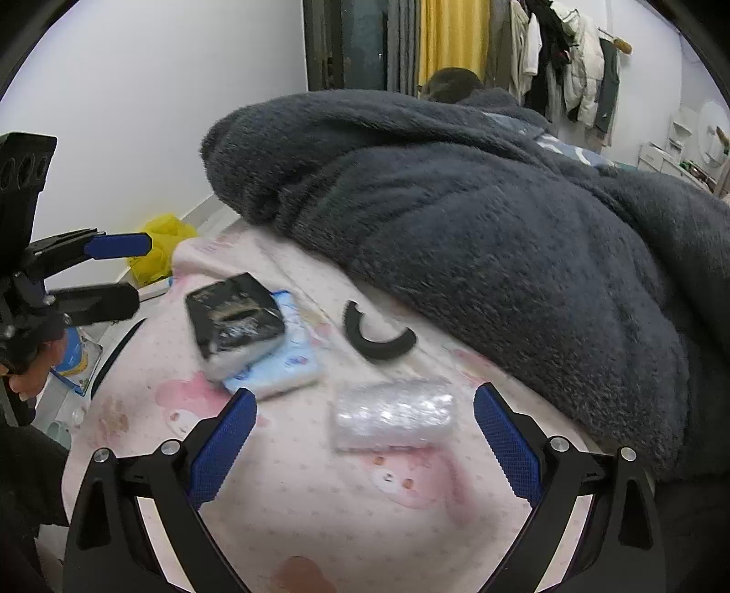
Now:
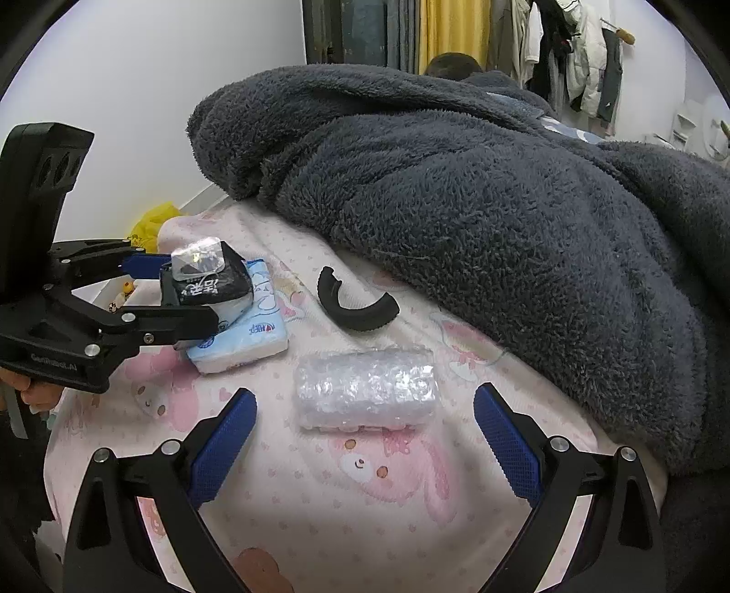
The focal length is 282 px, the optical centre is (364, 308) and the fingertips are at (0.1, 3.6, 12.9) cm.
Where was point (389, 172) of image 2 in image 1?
[408, 210]
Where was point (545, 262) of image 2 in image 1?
[546, 303]
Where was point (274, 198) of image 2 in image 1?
[291, 226]
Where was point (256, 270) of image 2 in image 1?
[283, 302]
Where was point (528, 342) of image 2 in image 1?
[529, 369]
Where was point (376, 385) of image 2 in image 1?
[404, 412]
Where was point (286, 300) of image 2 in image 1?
[313, 331]
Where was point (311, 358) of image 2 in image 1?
[346, 389]
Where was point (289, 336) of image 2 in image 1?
[319, 366]
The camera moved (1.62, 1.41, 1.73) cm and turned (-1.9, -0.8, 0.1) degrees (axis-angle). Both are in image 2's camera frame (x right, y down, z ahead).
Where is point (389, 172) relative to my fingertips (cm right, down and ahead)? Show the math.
Match in image 1: (408, 210)
Lens distortion: too large to triangulate
Estimated depth ≈ 16.8 cm
Right of the camera ≈ 1.7 cm
Down from the camera ≈ -8.9 cm
Offset = (right, down, depth) − fingertips = (1.7, -8.9, 16.8) − (0.1, 3.6, 12.9) = (1.6, -12.5, 3.9) cm
Would closing now pinch that exact spot? no
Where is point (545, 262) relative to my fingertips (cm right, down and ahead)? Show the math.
Match in image 1: (546, 303)
Lens distortion: too large to triangulate
Estimated depth ≈ 11.1 cm
Right of the camera ≈ 8.5 cm
Down from the camera ≈ -2.1 cm
Offset = (right, down, depth) − fingertips = (8.5, -2.1, 11.1) − (0.1, 3.6, 12.9) = (8.4, -5.7, -1.8) cm
Would closing now pinch that exact spot? no
